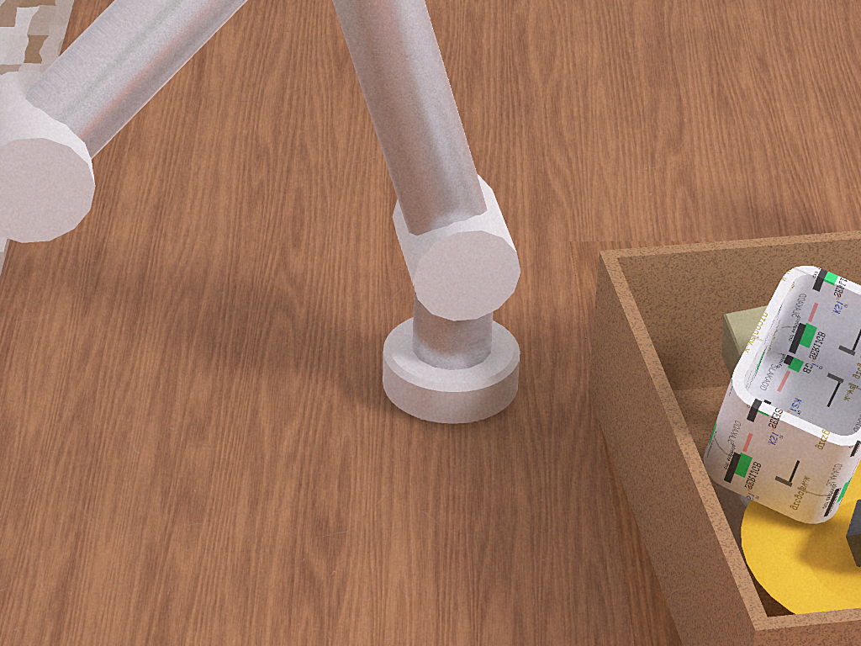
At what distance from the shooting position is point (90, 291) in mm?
1843

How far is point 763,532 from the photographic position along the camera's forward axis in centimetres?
154.7

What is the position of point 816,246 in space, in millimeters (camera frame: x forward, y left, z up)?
(1705, -263, 52)

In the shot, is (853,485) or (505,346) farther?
(505,346)

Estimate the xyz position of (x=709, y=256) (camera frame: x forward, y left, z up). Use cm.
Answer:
(169.3, -18.8, 4.5)

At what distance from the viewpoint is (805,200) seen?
1.969 metres

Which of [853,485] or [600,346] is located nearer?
[853,485]

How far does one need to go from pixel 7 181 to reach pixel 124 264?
1.394 feet

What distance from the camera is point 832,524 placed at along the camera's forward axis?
1564mm

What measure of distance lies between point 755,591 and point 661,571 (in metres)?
0.182

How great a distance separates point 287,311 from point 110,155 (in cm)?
26.0

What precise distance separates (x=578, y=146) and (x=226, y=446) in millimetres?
475

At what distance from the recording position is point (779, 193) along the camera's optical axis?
197.6 cm

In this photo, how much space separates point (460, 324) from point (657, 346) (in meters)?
0.142

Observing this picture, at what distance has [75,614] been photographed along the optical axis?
1.557m

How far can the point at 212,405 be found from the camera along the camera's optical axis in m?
1.735

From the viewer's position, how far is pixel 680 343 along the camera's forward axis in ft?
5.685

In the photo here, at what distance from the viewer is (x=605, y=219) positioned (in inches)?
76.39

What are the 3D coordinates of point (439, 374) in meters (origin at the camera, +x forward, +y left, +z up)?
(1.712, -0.006, -0.035)

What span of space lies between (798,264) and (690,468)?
10.46 inches
